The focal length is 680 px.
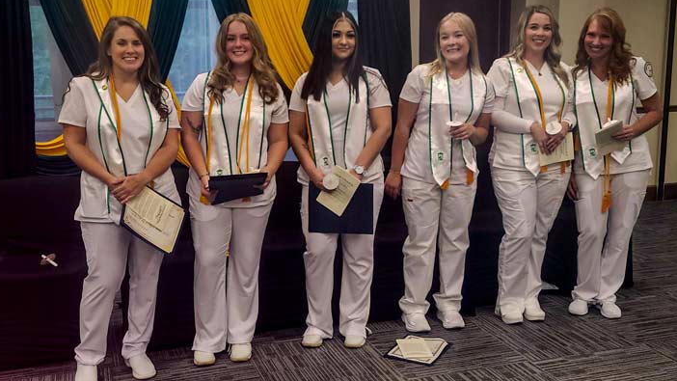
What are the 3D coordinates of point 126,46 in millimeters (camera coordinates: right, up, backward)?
(-789, 536, -2542)

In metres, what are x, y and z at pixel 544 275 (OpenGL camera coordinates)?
(1.22, -0.50, -4.04)

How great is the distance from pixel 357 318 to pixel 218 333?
653mm

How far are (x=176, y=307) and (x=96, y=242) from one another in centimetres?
67

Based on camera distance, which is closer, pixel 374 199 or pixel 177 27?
pixel 374 199

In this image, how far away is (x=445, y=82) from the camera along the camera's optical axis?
3141 millimetres

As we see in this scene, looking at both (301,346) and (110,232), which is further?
(301,346)

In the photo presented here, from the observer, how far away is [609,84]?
11.1 feet

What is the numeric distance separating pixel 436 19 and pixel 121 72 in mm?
3721

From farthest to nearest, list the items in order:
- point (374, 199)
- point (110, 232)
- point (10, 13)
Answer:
point (10, 13) → point (374, 199) → point (110, 232)

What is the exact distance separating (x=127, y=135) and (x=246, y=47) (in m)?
0.61

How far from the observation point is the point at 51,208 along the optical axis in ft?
11.3

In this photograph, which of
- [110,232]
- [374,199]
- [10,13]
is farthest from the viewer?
[10,13]

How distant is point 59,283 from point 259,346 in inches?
36.7

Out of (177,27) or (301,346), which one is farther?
(177,27)

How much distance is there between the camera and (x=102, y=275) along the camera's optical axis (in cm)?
261

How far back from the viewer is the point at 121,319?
3.57 metres

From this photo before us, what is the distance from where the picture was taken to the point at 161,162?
2656 millimetres

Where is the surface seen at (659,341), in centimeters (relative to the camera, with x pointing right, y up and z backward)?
(151, -71, -322)

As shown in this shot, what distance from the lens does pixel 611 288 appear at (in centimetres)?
361

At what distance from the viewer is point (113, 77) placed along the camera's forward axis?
259 cm

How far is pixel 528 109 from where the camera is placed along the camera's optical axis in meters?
3.28

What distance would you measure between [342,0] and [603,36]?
2.15 meters
